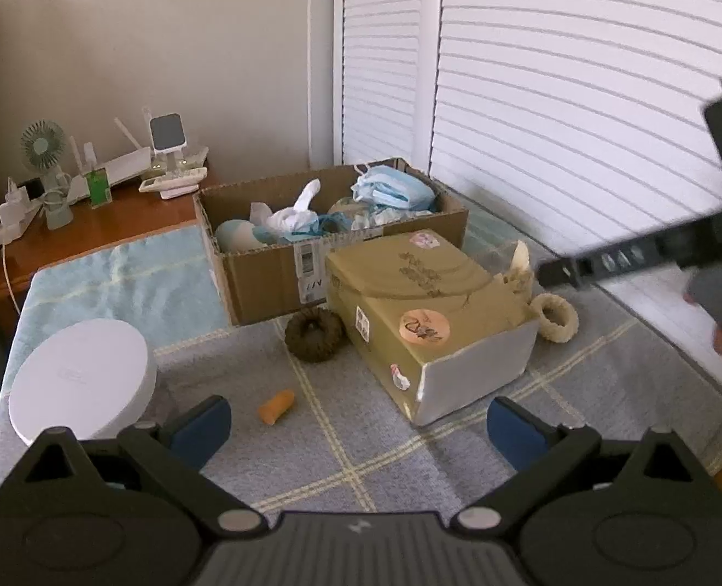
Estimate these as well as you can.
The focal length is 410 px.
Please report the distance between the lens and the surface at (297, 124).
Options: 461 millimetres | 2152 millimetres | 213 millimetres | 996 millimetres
996 millimetres
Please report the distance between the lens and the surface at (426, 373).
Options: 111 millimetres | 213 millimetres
213 millimetres
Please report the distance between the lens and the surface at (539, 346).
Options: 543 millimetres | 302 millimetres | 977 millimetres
302 millimetres
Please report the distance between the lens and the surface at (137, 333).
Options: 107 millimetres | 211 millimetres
211 millimetres
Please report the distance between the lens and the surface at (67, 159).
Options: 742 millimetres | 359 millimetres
742 millimetres
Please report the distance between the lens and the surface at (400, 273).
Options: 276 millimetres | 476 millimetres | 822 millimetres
276 millimetres
